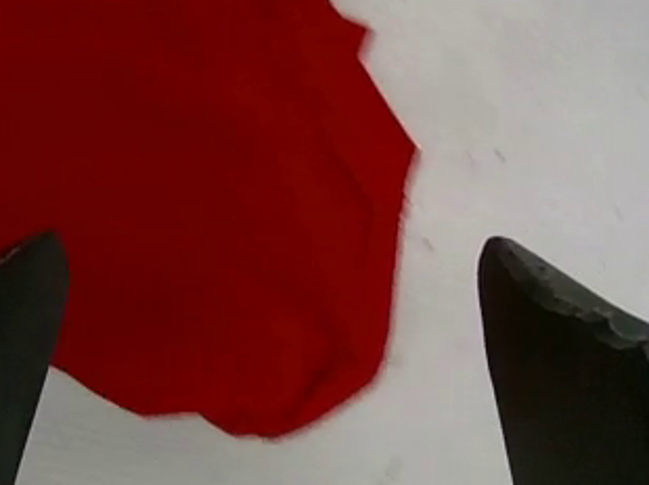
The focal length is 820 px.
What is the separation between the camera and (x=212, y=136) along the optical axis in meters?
0.268

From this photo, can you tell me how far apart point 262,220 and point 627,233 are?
0.137 meters

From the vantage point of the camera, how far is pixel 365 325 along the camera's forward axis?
1.004 ft

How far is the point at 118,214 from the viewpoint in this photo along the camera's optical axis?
27.2 centimetres

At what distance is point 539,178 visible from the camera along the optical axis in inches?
11.65

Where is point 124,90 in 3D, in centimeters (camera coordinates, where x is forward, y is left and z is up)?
(25.7, 6.4, 4.9)

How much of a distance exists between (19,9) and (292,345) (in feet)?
0.486

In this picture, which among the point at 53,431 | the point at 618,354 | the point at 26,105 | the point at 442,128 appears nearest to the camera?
the point at 618,354

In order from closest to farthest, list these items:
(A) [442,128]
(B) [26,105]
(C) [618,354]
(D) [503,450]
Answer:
(C) [618,354] < (B) [26,105] < (A) [442,128] < (D) [503,450]

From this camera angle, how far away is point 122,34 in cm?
25.0

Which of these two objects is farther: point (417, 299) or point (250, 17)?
point (417, 299)

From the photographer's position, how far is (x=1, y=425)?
0.125 m

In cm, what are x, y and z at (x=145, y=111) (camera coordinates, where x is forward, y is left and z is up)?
(26.1, 5.8, 4.2)

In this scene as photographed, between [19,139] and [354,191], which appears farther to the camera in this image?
[354,191]

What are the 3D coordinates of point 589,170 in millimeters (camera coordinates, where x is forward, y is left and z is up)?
(298, -96, 26)

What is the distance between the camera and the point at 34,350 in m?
0.140

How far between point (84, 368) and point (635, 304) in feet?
0.682

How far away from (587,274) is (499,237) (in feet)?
0.139

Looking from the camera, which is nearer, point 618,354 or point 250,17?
point 618,354

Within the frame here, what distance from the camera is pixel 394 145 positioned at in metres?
0.282

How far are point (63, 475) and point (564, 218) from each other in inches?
8.23

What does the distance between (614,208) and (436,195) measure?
69mm

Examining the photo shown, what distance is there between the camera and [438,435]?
332mm
